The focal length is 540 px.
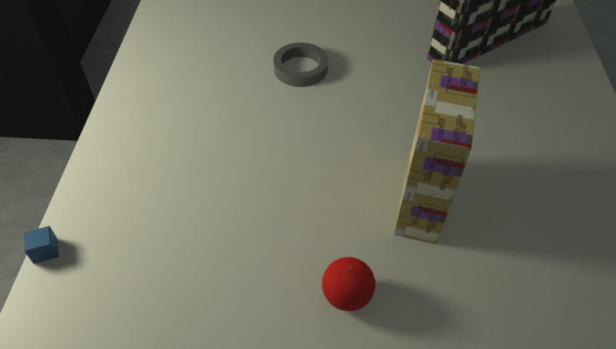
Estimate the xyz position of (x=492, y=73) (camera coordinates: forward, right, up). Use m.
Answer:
(1.060, 0.360, 0.198)

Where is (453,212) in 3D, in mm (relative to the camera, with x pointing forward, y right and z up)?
(843, 226, -59)

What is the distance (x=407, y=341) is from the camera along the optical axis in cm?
70.9

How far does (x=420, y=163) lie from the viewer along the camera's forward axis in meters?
0.684

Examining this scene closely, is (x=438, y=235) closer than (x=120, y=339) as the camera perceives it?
No

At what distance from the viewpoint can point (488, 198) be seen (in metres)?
0.861

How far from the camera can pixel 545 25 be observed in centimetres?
116.3

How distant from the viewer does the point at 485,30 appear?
1042 mm

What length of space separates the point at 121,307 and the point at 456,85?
0.537 m

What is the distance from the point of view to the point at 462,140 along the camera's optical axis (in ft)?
2.127

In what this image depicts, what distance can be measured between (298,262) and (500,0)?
2.041ft

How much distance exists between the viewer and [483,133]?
954 millimetres

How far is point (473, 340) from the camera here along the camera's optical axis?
71.1cm

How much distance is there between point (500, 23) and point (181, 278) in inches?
30.04

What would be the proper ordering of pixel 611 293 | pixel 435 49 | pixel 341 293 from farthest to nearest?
pixel 435 49 → pixel 611 293 → pixel 341 293

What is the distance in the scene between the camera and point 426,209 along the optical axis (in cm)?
75.0

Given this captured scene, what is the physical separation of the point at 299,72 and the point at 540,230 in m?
0.498

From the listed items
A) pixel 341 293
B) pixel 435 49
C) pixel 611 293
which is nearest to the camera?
pixel 341 293

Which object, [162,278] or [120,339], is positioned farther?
[162,278]

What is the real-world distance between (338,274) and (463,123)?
0.247 m

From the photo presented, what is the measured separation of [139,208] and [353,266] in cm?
35.3

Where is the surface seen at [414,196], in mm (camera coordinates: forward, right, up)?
(736, 144, -30)
